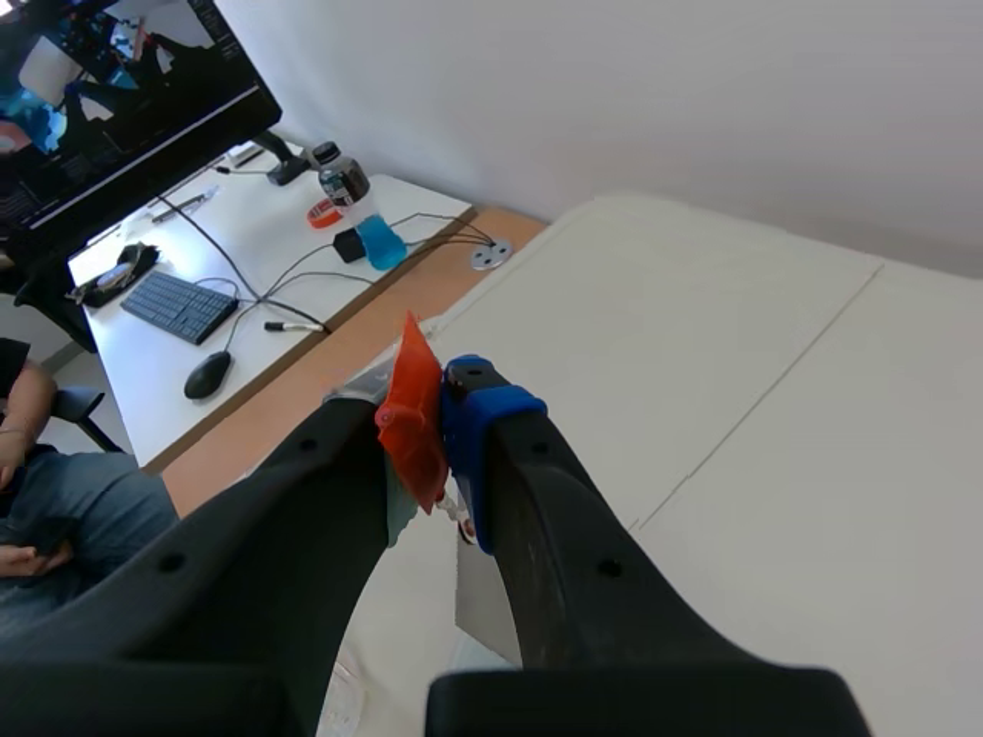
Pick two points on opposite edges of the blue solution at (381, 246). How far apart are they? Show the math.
Physical span ~ 9.1 cm
Opposite edges: (360, 222), (397, 264)
Span in pixels = sqrt((397 - 360)**2 + (264 - 222)**2) = 56 px
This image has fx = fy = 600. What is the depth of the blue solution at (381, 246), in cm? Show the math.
Depth = focal length * physical span / span in pixels = 600 * 9.1 / 56 = 97.5 cm
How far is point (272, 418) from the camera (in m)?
0.881
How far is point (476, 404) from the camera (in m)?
0.104
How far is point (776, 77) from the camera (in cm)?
52.9
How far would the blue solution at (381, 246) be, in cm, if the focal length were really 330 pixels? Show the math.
Depth = focal length * physical span / span in pixels = 330 * 9.1 / 56 = 53.6 cm
